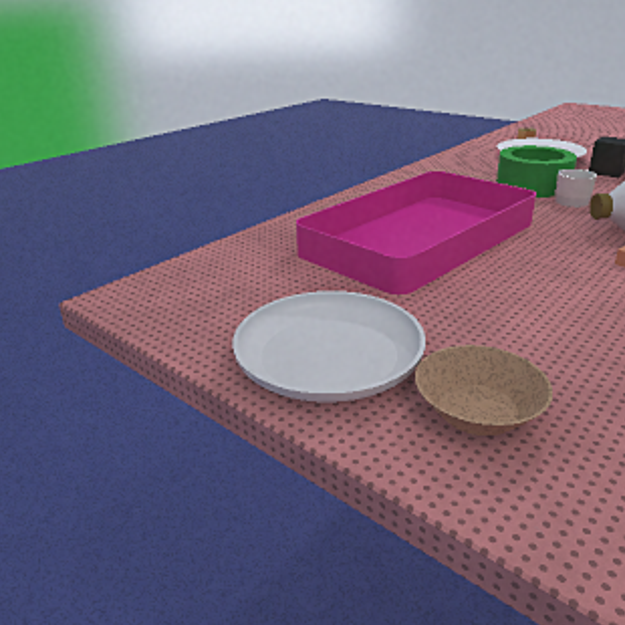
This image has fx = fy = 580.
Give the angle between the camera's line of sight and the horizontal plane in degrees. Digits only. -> 29
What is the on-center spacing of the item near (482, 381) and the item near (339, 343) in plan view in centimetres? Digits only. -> 12.9
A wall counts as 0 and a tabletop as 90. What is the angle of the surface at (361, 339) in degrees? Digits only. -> 90
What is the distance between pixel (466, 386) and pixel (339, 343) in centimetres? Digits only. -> 11.3
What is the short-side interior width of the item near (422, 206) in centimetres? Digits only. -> 15.5
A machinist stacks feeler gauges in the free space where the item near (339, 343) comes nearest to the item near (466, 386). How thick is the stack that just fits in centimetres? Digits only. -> 0.8
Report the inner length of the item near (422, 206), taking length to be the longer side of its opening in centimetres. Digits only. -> 27.5
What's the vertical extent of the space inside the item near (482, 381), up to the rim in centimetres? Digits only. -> 2.3
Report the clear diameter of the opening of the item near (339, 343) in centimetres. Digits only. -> 14.8
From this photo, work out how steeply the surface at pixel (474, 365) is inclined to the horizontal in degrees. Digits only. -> 53
